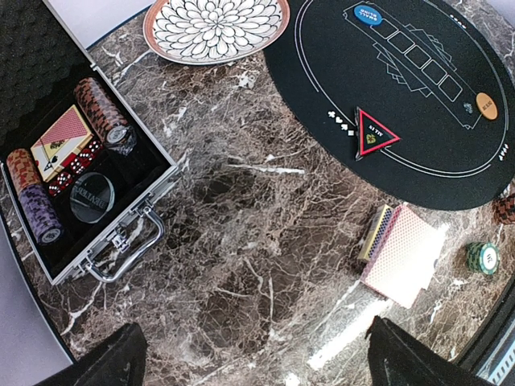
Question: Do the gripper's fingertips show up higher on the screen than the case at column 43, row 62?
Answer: No

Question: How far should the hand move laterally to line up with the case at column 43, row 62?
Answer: Left 0.258 m

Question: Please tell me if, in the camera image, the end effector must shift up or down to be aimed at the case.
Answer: Up

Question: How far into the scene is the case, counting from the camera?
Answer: 0.246 m

